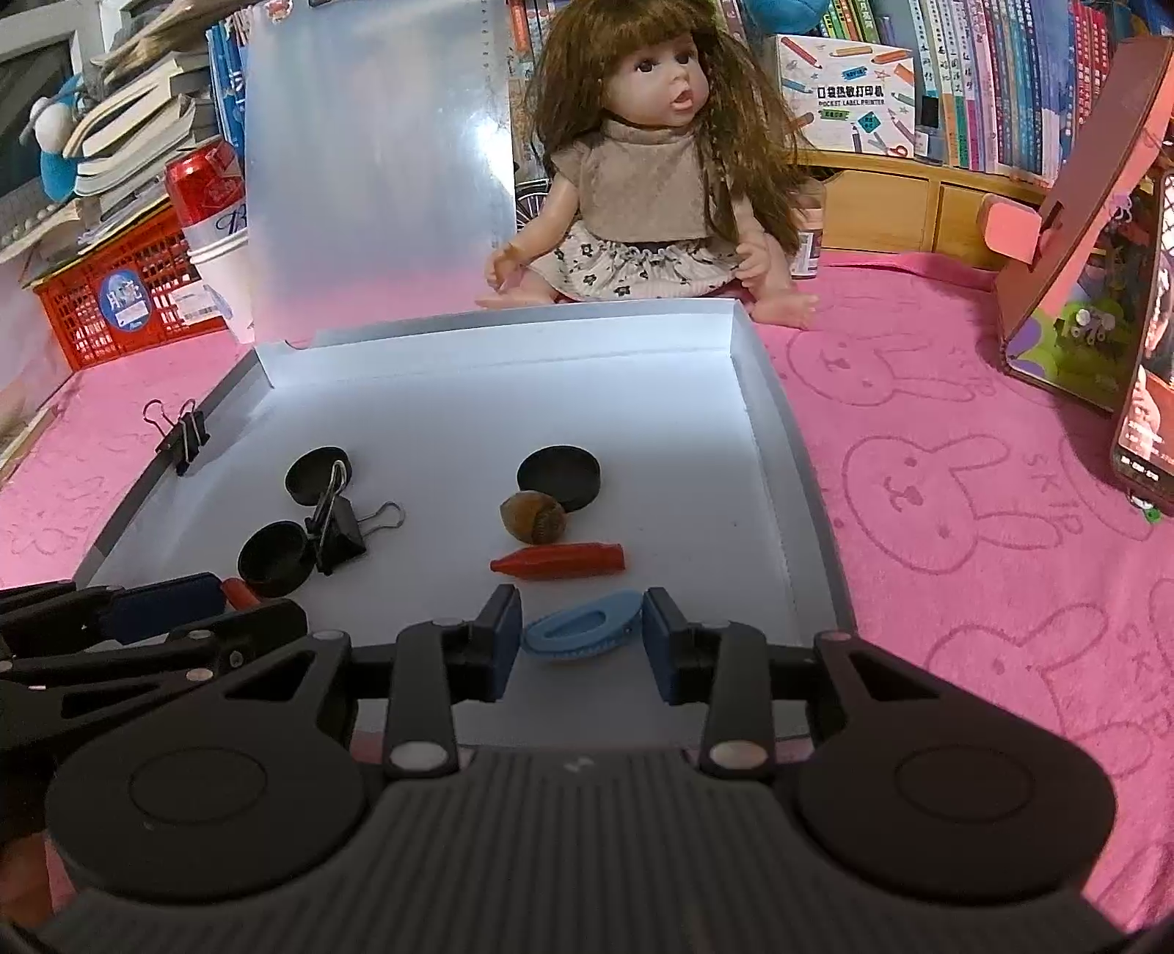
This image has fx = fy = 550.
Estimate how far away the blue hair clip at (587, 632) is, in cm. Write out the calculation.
Physical span ≈ 1.6 cm
Opposite edges: (578, 606), (595, 655)
Span in the image = √((595 − 578)² + (655 − 606)²) = 52 px
Depth = focal length × physical span ÷ span in the image = 550 × 1.6 ÷ 52 = 16.9 cm
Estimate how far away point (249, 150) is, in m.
0.327
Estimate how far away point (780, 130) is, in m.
0.292
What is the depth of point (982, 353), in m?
0.274
